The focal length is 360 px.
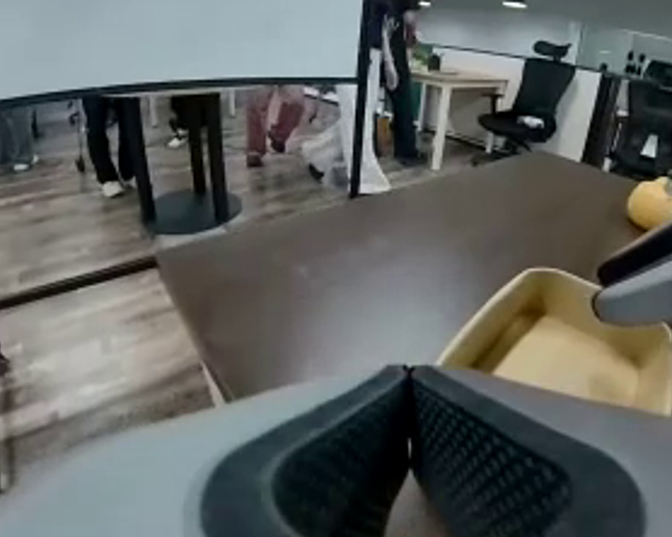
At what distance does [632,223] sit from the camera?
1.371 feet

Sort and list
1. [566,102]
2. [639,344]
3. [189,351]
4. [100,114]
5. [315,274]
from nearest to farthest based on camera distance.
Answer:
[639,344], [315,274], [189,351], [100,114], [566,102]

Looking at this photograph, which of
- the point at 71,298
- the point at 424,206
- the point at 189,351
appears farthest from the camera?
the point at 71,298

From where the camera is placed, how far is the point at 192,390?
1.083m

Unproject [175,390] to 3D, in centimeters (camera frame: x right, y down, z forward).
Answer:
(-47.7, 36.9, 107.6)

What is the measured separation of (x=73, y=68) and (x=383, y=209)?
0.698 m

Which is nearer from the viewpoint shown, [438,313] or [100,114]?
[438,313]

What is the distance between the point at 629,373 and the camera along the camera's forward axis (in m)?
0.210

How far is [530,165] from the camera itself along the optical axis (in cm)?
62.5

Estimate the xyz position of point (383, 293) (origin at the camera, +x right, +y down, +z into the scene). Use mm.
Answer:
(38, 21, 301)

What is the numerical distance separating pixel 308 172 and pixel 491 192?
2.262m

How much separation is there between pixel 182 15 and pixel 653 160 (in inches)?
111.74

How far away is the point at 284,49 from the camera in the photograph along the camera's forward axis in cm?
82.4

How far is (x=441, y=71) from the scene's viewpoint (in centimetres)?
271.5

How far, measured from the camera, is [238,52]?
77.0 cm

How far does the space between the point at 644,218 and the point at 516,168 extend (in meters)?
0.272

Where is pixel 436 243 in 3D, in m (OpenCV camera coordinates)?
(0.104, -0.025, 0.370)

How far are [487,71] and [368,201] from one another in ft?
10.798

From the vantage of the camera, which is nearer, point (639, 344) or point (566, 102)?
point (639, 344)

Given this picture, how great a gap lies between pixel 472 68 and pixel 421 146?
36.83 inches

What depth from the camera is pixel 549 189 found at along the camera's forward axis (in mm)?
517

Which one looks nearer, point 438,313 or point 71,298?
point 438,313

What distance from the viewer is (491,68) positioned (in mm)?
2828
